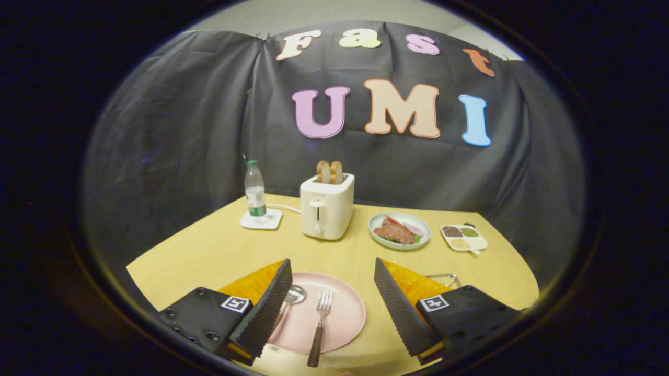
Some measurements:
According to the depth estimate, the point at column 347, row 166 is 76.8 cm from the camera.
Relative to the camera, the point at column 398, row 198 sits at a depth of 76.2 cm.
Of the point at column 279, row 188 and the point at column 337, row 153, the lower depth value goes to the point at column 337, row 153.
